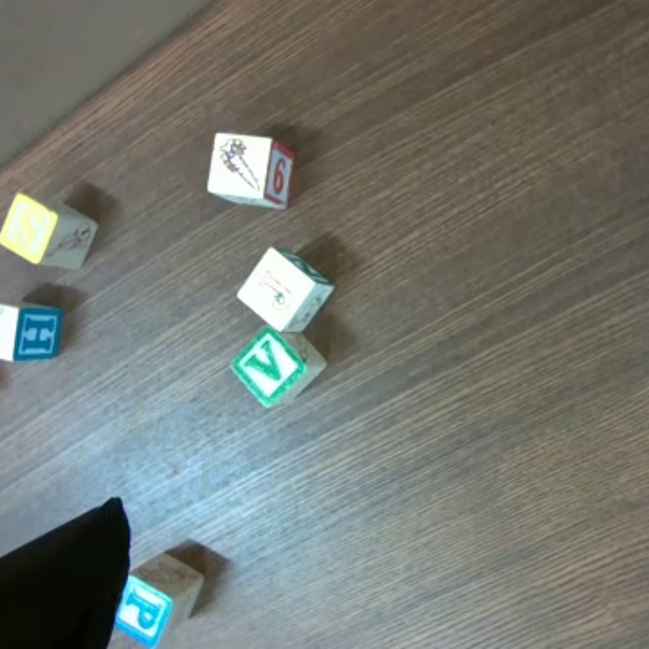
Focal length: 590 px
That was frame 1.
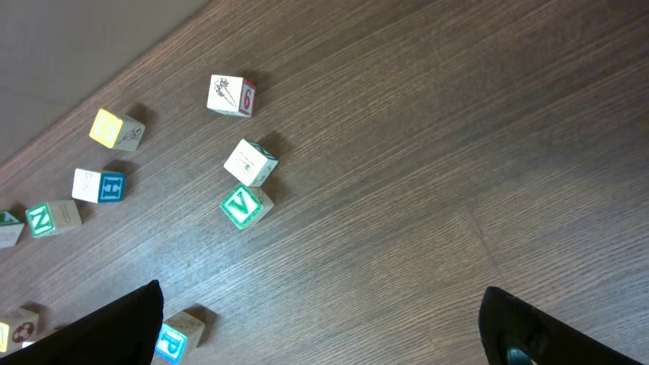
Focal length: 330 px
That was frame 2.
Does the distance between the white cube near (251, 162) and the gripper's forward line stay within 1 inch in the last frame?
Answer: no
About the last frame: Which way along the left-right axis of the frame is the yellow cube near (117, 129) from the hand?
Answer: left
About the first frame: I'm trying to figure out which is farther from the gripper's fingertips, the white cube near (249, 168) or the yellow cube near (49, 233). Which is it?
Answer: the yellow cube
